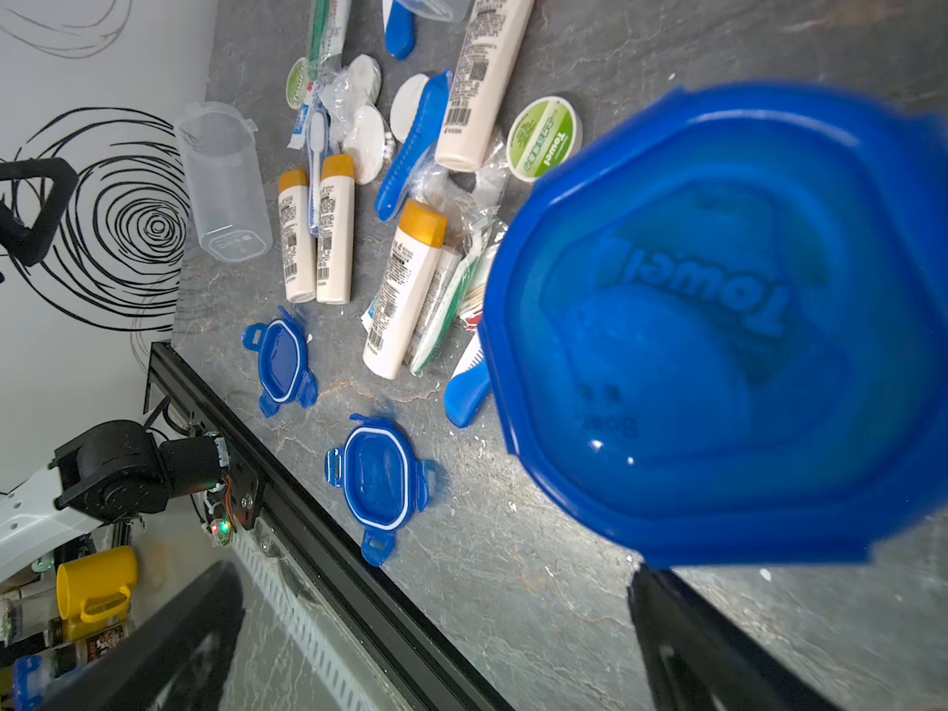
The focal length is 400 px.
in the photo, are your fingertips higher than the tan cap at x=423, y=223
No.
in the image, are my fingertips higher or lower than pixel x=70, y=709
The fingertips are higher in the image.
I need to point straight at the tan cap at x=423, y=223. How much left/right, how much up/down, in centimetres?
1.2 cm left and 4.3 cm up, then it's aligned.
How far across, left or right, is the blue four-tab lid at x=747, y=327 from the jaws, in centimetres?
About 5.3 cm right, I think.
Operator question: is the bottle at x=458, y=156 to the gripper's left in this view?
No
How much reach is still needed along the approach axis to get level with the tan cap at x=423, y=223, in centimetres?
The tan cap at x=423, y=223 is 20.3 cm ahead.
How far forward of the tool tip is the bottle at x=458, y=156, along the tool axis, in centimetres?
Approximately 22.2 cm.
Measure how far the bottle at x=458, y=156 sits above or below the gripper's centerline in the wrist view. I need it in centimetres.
Just 8.0 cm up.
